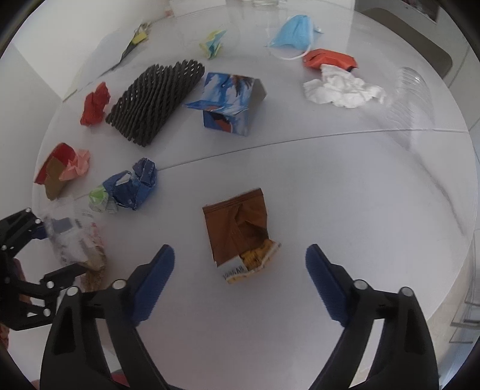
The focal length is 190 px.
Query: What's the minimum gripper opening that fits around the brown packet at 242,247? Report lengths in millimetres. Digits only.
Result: 44
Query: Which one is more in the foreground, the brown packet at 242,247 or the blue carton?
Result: brown packet
